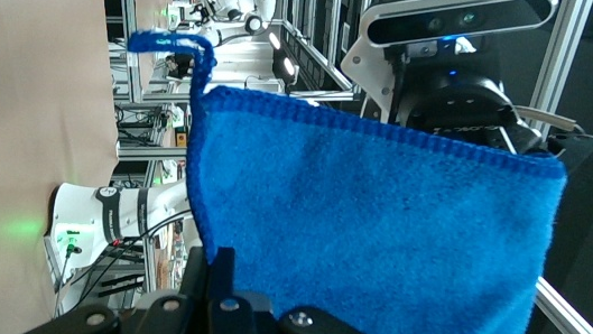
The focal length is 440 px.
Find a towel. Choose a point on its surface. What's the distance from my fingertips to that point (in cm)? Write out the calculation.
Where the fingertips would meet: at (210, 289), depth ≈ 16.4 cm
Towel: at (409, 232), depth ≈ 16.8 cm
Forward = object depth - fingertip depth = 16.8 - 16.4 = 0.4 cm
Right of the fingertips ≈ 7.7 cm
Down from the fingertips ≈ -2.0 cm
Total distance = √(forward² + right² + down²) = √(0.4² + 7.7² + (-2.0)²) = 8.0 cm
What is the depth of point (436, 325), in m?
0.167
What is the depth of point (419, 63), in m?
0.279
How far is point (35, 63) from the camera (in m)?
0.884
